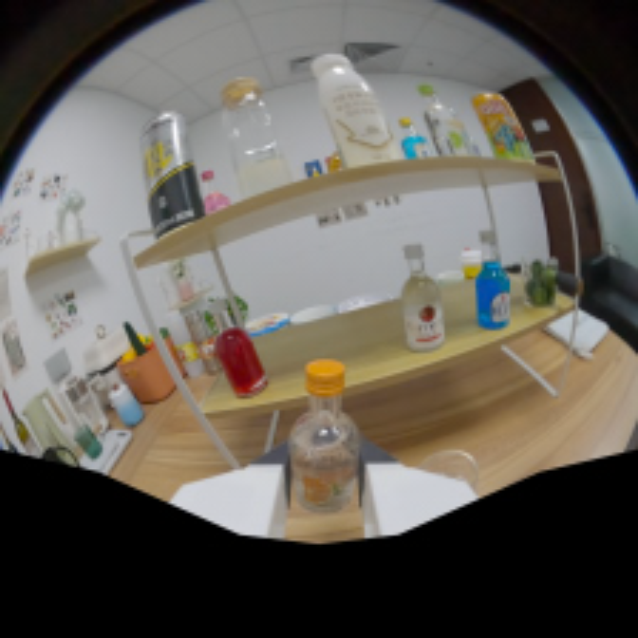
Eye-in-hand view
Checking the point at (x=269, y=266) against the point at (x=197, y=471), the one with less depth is the point at (x=197, y=471).
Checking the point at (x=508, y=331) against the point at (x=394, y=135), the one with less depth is the point at (x=508, y=331).
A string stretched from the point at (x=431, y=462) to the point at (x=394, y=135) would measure 90.4 inches.
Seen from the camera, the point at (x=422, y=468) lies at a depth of 7.5 inches.
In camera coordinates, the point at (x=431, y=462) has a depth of 7.6 inches.
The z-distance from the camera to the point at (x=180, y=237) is 6.6 inches.
